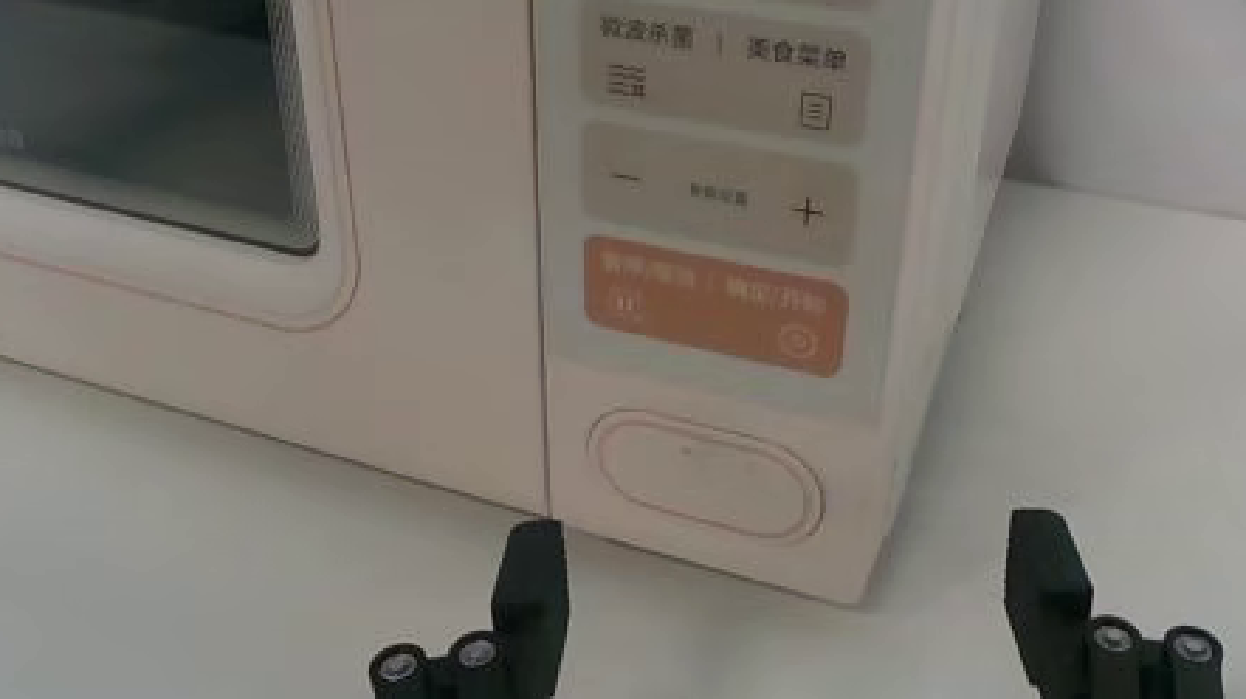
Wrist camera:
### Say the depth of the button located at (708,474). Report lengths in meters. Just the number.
0.257

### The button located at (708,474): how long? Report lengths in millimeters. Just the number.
58

